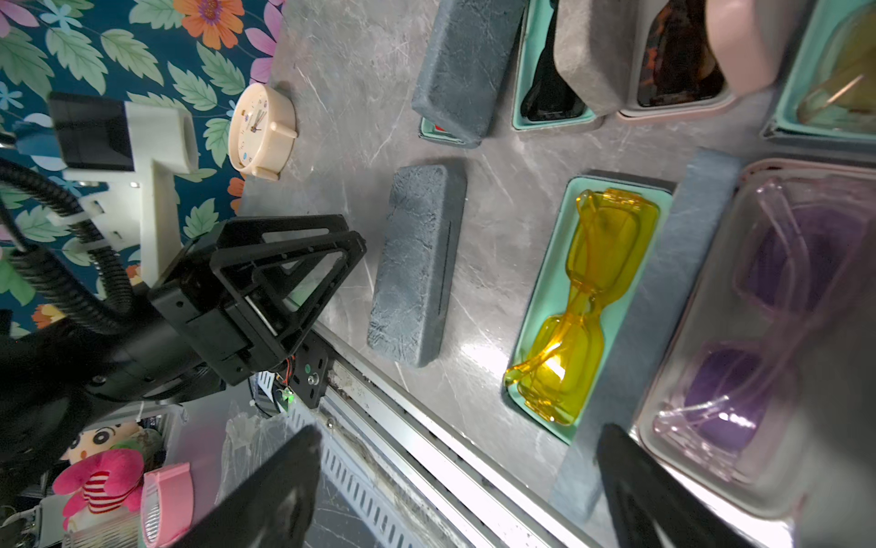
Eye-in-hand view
Question: How far is the pink case seen at <696, 341> from the end of the gripper fingers? Answer in a sentence.
Answer: Measured from the fingertips, the pink case seen at <696, 341> is 165 millimeters away.

